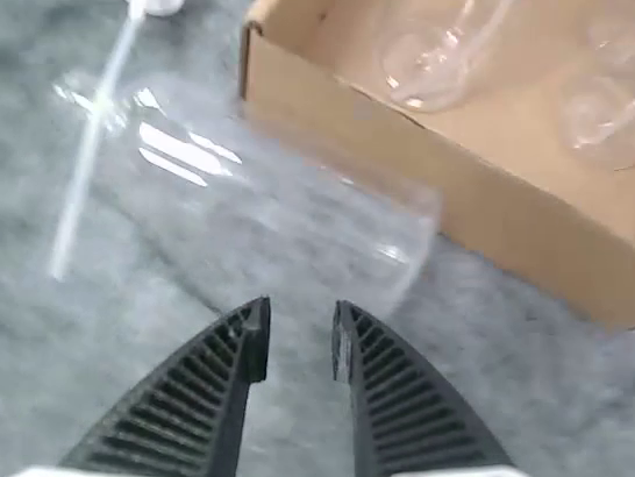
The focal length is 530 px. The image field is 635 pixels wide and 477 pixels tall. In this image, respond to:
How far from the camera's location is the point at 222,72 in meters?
0.191

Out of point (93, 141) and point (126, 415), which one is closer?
point (126, 415)

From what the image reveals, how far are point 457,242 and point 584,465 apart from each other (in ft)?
0.258

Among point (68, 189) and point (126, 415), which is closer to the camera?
point (126, 415)

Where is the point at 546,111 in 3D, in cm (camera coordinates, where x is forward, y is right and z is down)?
(20.6, 8.9, -4.9)

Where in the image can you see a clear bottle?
[259,191]

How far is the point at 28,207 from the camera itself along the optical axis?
168 millimetres

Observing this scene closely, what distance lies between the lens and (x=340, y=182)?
0.183 m

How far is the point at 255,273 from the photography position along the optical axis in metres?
0.172

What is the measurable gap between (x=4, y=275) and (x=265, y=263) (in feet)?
0.260

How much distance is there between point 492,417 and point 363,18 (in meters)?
0.152

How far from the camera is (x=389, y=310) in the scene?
176 millimetres

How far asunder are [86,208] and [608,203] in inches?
7.25

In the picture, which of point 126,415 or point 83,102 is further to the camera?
point 83,102

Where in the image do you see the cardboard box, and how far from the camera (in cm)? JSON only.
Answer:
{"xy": [549, 260], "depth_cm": 16.4}

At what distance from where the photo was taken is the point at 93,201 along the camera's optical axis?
0.172 metres

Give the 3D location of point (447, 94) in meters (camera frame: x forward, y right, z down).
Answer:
(0.203, 0.050, -0.055)

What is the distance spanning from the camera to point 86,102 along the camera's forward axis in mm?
182

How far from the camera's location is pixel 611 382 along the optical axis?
17.5cm
